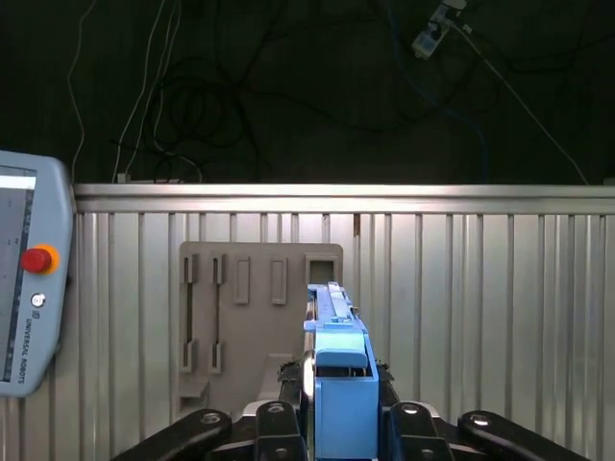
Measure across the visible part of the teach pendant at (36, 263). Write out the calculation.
Physical size ≈ 28.3 cm
Edge pixels: (36, 156), (36, 388)
Size in pixels = 388 − 156 = 232 px
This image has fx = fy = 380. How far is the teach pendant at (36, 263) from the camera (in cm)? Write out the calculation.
Distance = focal length × physical size ÷ size in pixels = 380 × 28.3 ÷ 232 = 46.4 cm
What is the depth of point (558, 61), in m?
1.288
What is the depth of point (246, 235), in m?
0.490
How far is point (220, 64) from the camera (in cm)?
132.0
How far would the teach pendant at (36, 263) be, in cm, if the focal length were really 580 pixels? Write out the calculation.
Distance = focal length × physical size ÷ size in pixels = 580 × 28.3 ÷ 232 = 70.8 cm
